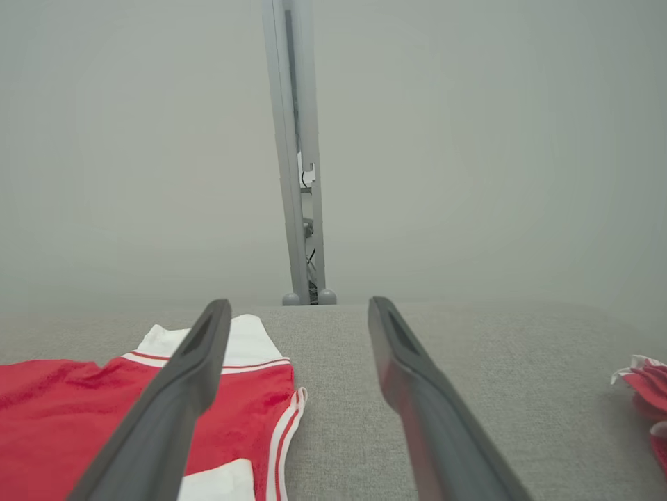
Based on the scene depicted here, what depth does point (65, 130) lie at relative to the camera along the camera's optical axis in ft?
1.96

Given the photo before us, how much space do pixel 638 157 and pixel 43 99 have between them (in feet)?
3.46

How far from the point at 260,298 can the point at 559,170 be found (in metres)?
0.60

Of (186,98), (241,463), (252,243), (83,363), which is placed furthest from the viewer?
(252,243)

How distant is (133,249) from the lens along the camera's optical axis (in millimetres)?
673

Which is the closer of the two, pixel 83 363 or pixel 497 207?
pixel 83 363

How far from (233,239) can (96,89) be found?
35.5cm

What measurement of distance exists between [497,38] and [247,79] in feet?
1.32

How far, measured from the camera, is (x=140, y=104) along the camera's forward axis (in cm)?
59.0

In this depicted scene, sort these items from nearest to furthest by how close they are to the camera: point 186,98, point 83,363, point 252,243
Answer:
point 83,363 → point 186,98 → point 252,243

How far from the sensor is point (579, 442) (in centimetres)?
23.3

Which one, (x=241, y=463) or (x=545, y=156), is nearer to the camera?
(x=241, y=463)

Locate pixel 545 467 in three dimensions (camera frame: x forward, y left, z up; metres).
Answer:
(0.215, -0.133, -0.136)

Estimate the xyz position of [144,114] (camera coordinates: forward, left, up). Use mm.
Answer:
(595, 340, 244)

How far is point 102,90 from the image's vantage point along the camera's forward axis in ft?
1.90

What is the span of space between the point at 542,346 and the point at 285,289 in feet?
1.60

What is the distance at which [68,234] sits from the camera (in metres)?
0.66

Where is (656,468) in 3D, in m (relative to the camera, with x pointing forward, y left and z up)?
(0.214, -0.202, -0.136)

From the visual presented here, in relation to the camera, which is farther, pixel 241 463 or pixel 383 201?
pixel 383 201

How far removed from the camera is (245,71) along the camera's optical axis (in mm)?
585

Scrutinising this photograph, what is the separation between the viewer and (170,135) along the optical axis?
0.61 metres

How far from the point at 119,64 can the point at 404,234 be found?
59.3 cm

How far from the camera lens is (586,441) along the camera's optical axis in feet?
0.77
